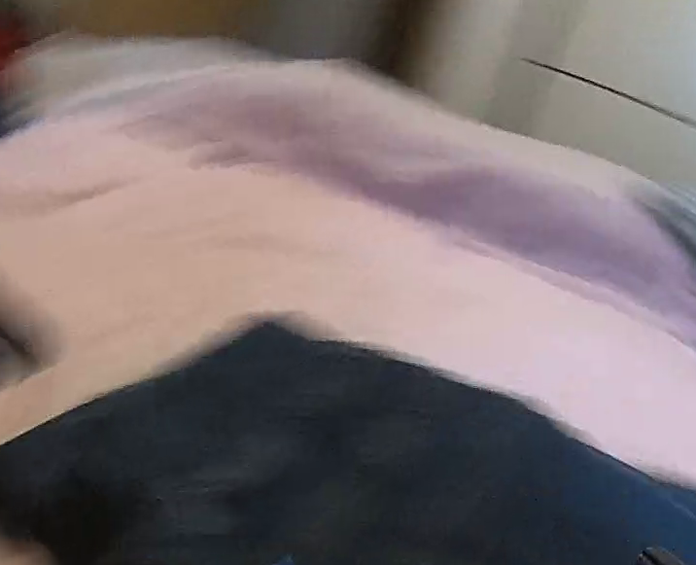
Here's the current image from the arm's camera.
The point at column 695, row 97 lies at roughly one hundred seventy-seven centimetres from the camera.
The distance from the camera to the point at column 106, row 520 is twenty-two centimetres.
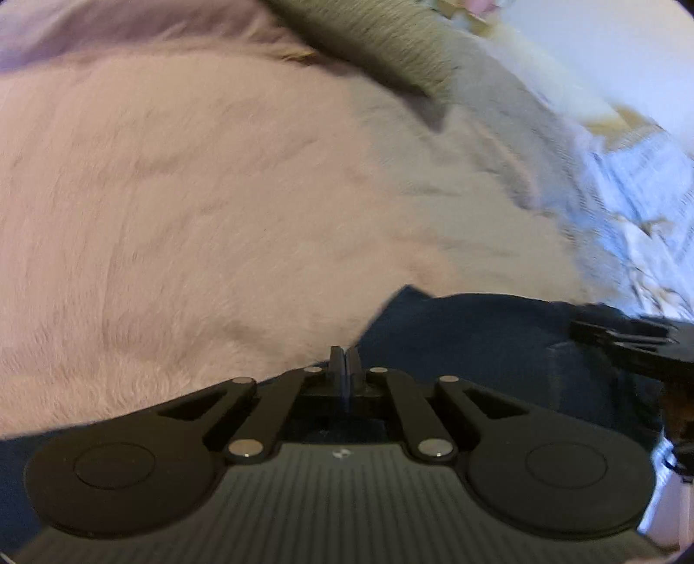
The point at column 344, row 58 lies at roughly thirty-six centimetres from the camera.
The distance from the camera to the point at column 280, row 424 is seven centimetres.
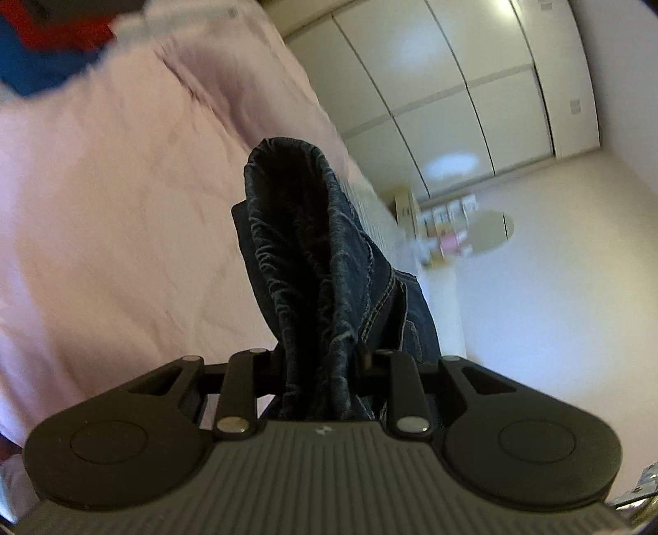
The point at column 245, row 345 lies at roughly fifty-three centimetres from the camera.
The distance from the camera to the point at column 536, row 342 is one hundred thirty-two centimetres.
